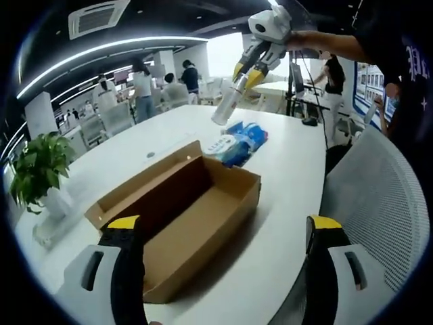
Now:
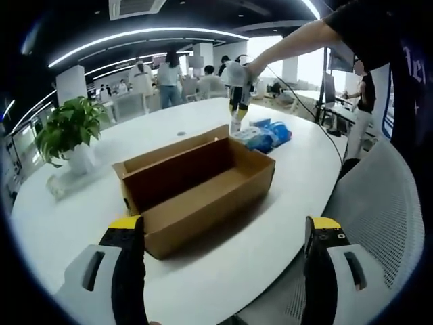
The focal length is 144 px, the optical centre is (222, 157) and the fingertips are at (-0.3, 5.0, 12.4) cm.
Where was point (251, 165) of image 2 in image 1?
[233, 183]
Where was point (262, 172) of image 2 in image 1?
[249, 194]
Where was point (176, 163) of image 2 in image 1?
[151, 196]
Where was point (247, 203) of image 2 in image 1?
[238, 227]
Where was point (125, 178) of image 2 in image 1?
[102, 226]
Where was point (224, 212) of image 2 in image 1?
[215, 246]
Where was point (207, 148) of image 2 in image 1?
[181, 172]
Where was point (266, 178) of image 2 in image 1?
[253, 196]
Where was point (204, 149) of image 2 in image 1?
[179, 173]
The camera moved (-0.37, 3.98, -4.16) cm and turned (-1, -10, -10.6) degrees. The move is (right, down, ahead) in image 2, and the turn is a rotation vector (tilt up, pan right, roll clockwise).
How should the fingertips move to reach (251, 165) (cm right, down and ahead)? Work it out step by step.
In image 1: (233, 183)
Lens distortion: small
With the camera's turn undone = (233, 183) rotated by (1, 10, 10.6) degrees = (254, 185)
Disparity in y = 185 − 165 = 20 px
Pixels from centre = 185 − 157 = 28 px
Depth = (focal length × move down − pixels from centre × move ahead) ÷ disparity = (144 × 3.98 − 28 × (-4.16)) ÷ 20 = (573.12 − (-116.48)) ÷ 20 = 689.6 ÷ 20 = 34.5 cm
Right of the camera ≈ 7.0 cm
Down from the camera ≈ 2.1 cm
Offset = (right, down, depth) − fingertips = (7.0, 2.1, 34.5) − (-0.3, 5.0, 12.4) = (7.3, -2.9, 22.1) cm
Between the fingers? no
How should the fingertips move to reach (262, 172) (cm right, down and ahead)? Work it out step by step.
In image 1: (249, 194)
Lens distortion: small
With the camera's turn undone = (249, 194) rotated by (1, 10, 10.6) degrees = (268, 200)
Disparity in y = 200 − 172 = 28 px
Pixels from centre = 200 − 157 = 43 px
Depth = (focal length × move down − pixels from centre × move ahead) ÷ disparity = (144 × 3.98 − 43 × (-4.16)) ÷ 28 = (573.12 − (-178.88)) ÷ 28 = 752 ÷ 28 = 26.9 cm
Right of the camera ≈ 7.6 cm
Down from the camera ≈ 3.1 cm
Offset = (right, down, depth) − fingertips = (7.6, 3.1, 26.9) − (-0.3, 5.0, 12.4) = (7.9, -1.9, 14.5) cm
Between the fingers? no
